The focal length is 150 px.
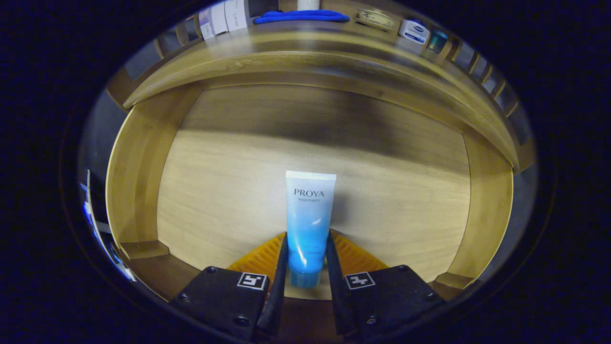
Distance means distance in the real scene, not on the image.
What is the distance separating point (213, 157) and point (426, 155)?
0.258 metres

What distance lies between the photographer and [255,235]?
13.5 centimetres

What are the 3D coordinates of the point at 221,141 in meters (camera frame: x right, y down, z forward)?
(-0.103, -0.043, 0.154)

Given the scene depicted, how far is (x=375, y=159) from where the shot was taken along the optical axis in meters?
0.150

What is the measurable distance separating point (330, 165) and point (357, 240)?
3.56 inches

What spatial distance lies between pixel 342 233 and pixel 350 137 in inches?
4.39

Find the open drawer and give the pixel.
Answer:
[143, 157]

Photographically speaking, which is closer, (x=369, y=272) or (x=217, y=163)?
(x=369, y=272)

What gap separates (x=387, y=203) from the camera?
0.460ft

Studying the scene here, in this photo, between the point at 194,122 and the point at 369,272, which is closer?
the point at 369,272

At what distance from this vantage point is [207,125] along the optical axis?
159 mm

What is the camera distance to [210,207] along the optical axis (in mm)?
138

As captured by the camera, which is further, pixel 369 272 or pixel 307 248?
pixel 307 248

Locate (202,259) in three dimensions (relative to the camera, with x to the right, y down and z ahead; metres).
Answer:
(-0.130, 0.119, 0.120)

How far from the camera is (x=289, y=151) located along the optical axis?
5.98 inches

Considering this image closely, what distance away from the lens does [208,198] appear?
5.53 inches

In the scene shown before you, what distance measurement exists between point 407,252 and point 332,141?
17.0 cm

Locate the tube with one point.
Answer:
[309, 224]

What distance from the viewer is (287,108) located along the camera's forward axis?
0.162 meters
